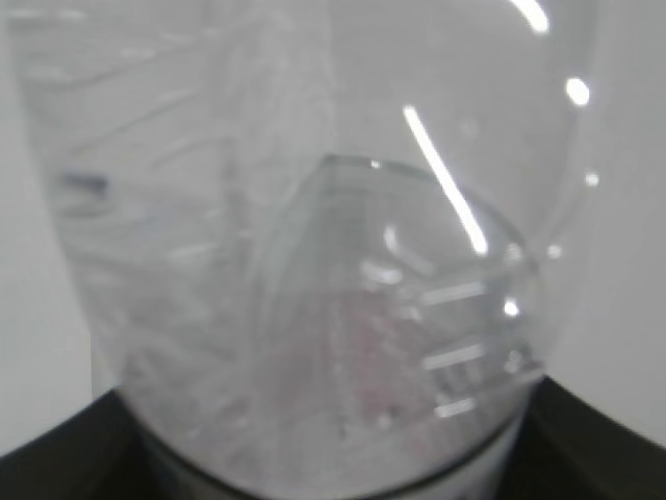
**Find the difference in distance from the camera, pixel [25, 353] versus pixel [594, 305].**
It's 5.6 cm farther away.

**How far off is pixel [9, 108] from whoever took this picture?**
33.9 cm from the camera.

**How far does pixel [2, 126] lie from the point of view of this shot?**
I'd say 33.0 cm.

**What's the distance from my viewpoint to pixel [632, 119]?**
Pixel [632, 119] sits about 33.1 cm away.

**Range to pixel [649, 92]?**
Roughly 33.6 cm.

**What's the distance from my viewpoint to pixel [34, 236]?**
36.9 cm or so.

